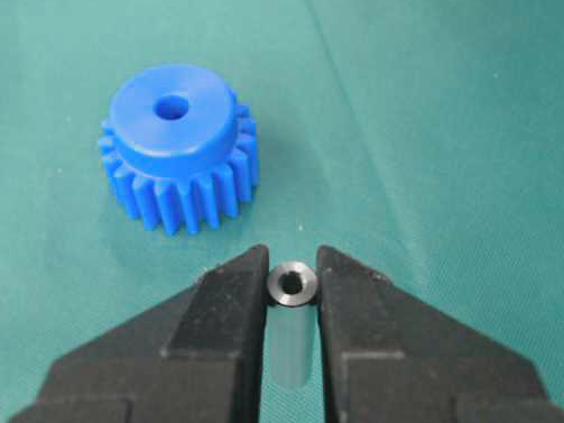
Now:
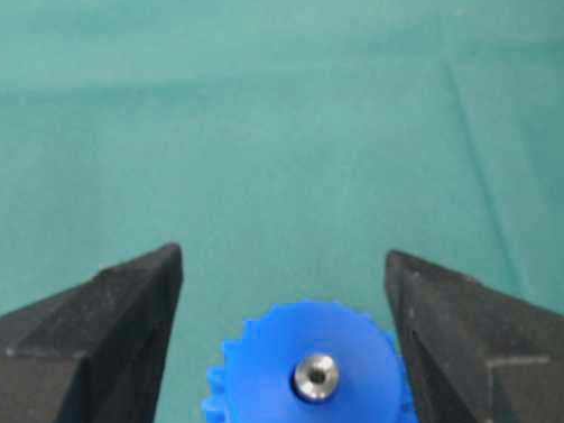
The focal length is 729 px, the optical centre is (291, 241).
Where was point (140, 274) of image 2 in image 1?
on the gripper
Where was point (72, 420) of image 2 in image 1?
on the gripper
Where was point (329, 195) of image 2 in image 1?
[199, 29]
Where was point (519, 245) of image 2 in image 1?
[342, 49]
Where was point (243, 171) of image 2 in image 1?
[133, 19]
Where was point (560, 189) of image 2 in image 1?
[373, 11]
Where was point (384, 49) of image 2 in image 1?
out of view
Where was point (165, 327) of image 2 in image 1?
on the gripper
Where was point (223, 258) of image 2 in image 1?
[120, 76]
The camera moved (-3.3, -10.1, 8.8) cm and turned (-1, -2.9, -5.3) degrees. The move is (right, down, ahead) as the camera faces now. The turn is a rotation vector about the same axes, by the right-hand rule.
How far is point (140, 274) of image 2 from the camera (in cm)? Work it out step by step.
In image 1: it moves with the camera, so can't triangulate
Estimated depth ~ 12.8 cm
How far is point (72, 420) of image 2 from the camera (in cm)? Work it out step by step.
In image 1: it moves with the camera, so can't triangulate
Estimated depth ~ 9.2 cm
